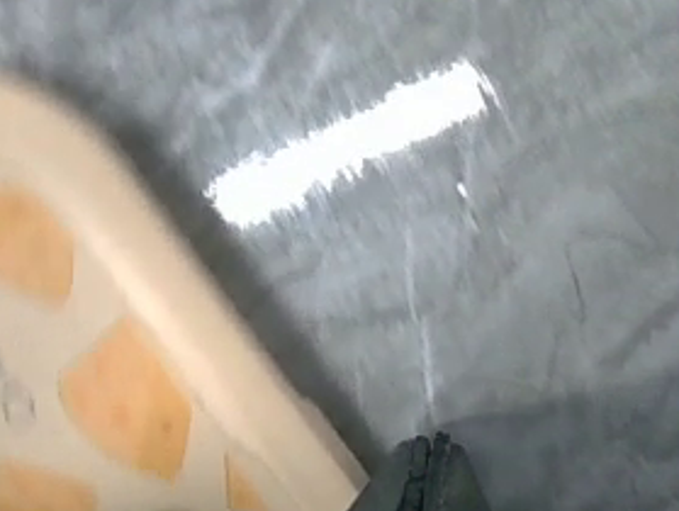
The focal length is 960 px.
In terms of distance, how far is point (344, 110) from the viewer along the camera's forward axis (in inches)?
5.72

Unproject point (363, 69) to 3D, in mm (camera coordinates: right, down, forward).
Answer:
(4, -27, 143)

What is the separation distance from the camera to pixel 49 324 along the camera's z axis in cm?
16.3

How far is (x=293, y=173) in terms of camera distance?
151mm

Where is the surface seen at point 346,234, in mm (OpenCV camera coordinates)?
(1, -3, 149)

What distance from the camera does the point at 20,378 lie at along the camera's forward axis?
0.168 m

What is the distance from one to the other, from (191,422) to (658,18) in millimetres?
93

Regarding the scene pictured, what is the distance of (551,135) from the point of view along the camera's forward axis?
13.3cm

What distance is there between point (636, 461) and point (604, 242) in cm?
3.3

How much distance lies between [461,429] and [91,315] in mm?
62

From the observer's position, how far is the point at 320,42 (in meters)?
0.145

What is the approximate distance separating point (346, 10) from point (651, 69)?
4.4 cm

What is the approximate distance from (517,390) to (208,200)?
5.7cm

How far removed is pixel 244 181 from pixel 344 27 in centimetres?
2.9

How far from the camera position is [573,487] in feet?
0.461

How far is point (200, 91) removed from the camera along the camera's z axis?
6.08 inches

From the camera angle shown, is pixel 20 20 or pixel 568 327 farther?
pixel 20 20

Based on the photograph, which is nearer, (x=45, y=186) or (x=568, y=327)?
(x=568, y=327)

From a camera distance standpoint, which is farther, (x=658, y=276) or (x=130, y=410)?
(x=130, y=410)

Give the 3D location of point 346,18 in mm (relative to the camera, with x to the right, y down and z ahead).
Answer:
(1, -34, 143)

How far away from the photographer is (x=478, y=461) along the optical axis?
0.480 ft
